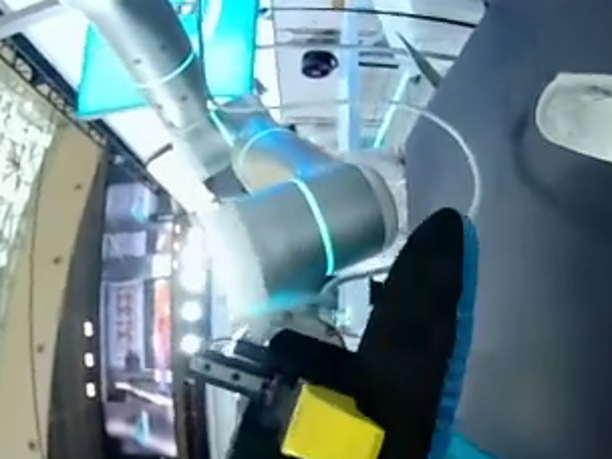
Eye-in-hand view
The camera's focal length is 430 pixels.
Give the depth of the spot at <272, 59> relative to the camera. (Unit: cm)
Depth: 385.2 centimetres.
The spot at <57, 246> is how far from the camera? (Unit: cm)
Close to 555.8 centimetres.
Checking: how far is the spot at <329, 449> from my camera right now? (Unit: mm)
I'd say 117 millimetres.
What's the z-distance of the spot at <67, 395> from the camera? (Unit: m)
The depth is 5.317 metres.
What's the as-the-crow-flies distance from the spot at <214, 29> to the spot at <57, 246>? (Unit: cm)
Somewhere around 540.3 centimetres.
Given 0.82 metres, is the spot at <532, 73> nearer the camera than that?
Yes
